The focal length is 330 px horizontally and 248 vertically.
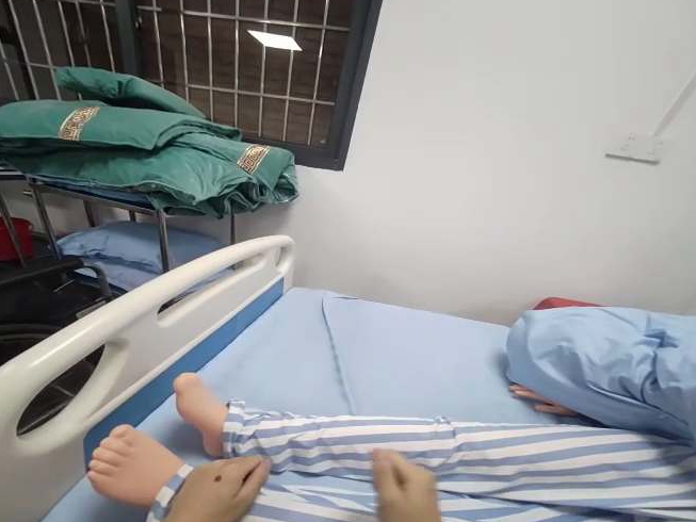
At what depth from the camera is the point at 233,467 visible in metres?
0.313

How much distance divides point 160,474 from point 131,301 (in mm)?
274

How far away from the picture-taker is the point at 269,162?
1187 mm

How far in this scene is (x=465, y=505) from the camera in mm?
419

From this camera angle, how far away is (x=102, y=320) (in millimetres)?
379

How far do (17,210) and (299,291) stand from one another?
5.303 feet

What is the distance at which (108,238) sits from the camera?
4.430 ft

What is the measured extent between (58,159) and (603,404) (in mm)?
1619

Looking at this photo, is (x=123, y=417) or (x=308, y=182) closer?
(x=123, y=417)

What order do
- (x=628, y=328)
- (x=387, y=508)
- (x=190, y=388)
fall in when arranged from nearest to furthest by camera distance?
(x=387, y=508) < (x=190, y=388) < (x=628, y=328)

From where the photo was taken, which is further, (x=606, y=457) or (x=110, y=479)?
(x=606, y=457)

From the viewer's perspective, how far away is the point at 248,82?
81.75 inches

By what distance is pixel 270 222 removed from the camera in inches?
61.32

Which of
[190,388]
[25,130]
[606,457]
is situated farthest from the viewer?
[25,130]

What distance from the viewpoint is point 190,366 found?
0.571 m

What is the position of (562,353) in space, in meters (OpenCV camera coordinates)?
(0.421, 0.242, 0.630)

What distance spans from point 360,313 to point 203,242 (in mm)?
889

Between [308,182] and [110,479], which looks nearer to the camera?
[110,479]

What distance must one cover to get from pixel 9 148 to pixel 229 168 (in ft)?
2.205

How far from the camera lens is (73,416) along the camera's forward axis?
36.6cm

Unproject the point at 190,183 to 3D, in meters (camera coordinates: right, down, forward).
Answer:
(-0.425, -0.270, 0.935)

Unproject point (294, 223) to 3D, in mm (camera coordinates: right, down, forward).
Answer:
(-232, -204, 1471)

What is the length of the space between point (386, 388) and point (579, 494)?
14.07 inches
